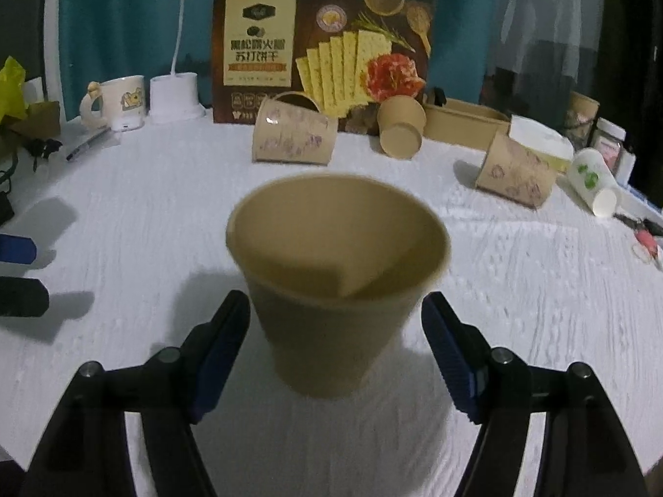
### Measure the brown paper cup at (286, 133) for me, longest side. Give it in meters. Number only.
0.086

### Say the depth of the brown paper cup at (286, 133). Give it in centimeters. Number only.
29.8

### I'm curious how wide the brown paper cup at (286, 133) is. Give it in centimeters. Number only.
6.1

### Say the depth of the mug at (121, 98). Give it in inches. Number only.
16.1

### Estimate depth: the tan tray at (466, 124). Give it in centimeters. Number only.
42.4

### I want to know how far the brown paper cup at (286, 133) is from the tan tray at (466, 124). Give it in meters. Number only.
0.291

